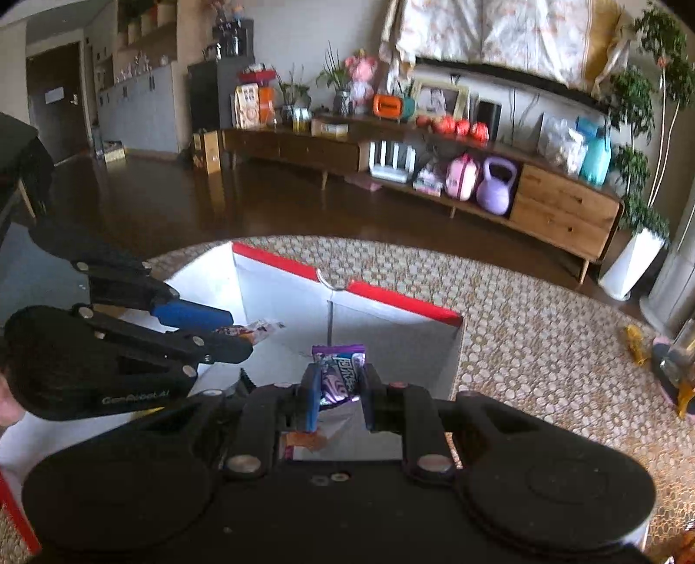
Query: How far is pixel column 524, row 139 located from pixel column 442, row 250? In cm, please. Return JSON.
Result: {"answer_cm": 78.7}
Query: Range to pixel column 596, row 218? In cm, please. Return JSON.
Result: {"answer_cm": 104.4}
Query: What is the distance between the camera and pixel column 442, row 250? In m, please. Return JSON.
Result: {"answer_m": 1.360}
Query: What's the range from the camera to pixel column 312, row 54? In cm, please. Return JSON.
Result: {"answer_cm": 165.4}
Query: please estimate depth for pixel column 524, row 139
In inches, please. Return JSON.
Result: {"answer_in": 52.3}
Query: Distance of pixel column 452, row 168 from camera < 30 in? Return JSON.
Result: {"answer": false}
